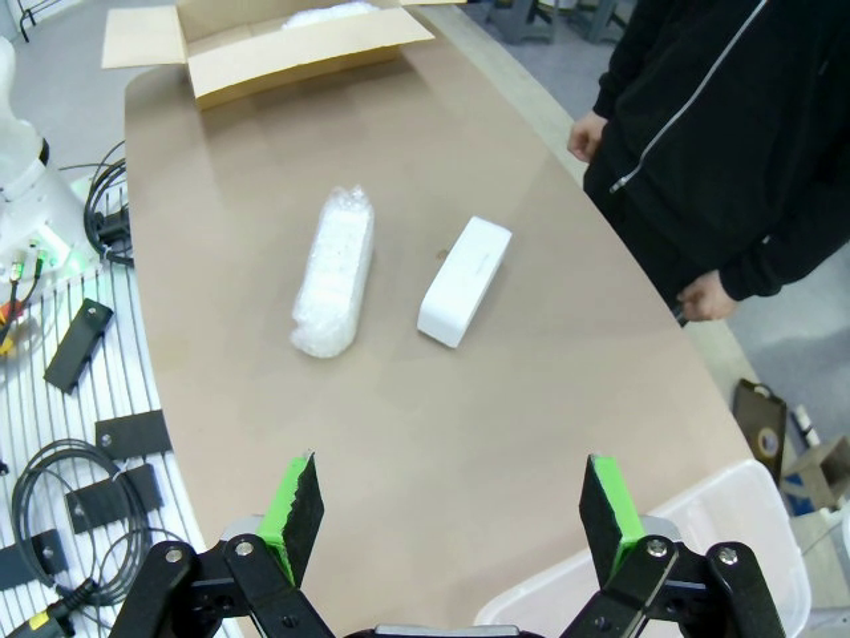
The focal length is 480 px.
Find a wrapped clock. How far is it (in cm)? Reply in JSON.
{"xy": [335, 273], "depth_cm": 45.4}
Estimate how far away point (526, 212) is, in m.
0.611
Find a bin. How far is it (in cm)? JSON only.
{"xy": [724, 512], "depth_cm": 42.0}
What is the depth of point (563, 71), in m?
2.226
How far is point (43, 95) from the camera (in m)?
1.926
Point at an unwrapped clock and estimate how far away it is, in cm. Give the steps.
Pixel: (466, 281)
Edges: (432, 337), (492, 223)
Apparent size = √((492 - 432)² + (337 - 223)²) = 129 px
Actual size ≈ 13.8 cm
Depth = focal length · actual size / apparent size = 480 · 13.8 / 129 = 51.3 cm
